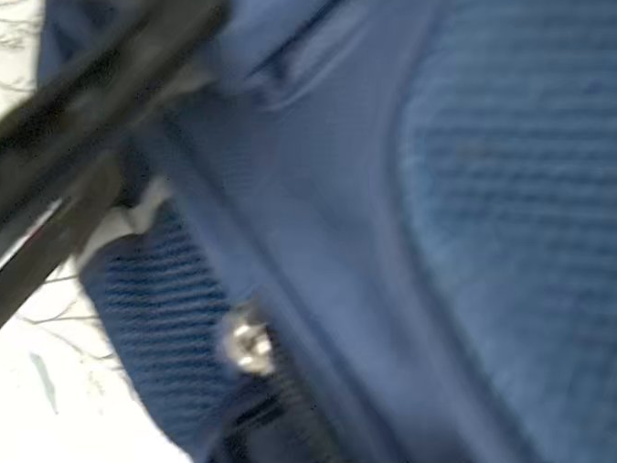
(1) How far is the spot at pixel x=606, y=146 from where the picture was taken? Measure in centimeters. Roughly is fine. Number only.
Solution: 8
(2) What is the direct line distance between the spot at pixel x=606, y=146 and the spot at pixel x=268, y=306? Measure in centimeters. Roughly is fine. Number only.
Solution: 6
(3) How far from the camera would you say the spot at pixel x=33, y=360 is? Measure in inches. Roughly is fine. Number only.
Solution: 9
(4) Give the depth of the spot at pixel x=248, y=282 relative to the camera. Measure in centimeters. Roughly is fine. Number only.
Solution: 11
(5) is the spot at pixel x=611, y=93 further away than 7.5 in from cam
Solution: Nope
